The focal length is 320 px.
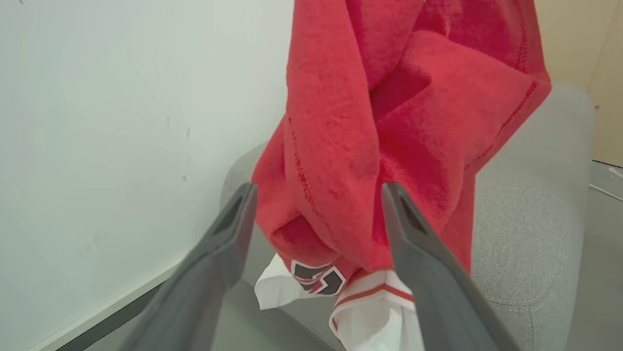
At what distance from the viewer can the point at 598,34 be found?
3.758 feet

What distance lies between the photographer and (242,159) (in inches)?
22.04

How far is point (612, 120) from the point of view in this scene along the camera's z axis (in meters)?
1.212

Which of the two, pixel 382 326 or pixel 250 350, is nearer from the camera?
pixel 382 326

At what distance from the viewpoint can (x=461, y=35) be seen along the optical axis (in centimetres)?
17.2

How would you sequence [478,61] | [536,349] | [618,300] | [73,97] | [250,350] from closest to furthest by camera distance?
1. [478,61]
2. [536,349]
3. [73,97]
4. [250,350]
5. [618,300]

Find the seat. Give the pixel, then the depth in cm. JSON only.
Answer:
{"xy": [523, 214], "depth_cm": 41.3}

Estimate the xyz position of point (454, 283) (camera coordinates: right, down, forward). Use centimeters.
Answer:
(3.4, 2.6, 7.3)

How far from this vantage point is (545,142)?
58.7 cm

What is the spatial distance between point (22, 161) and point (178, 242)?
0.328 meters

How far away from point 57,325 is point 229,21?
64.9cm

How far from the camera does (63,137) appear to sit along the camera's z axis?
0.470 meters

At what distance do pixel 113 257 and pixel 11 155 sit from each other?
9.77 inches

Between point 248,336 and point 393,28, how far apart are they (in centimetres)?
63.8

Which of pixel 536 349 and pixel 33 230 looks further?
pixel 33 230

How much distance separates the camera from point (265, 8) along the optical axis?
0.674 meters

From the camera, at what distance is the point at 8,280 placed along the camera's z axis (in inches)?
18.29

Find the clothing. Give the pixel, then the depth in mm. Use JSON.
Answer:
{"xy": [406, 96], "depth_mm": 157}

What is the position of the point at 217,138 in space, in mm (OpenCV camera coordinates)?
(-204, -82, 692)
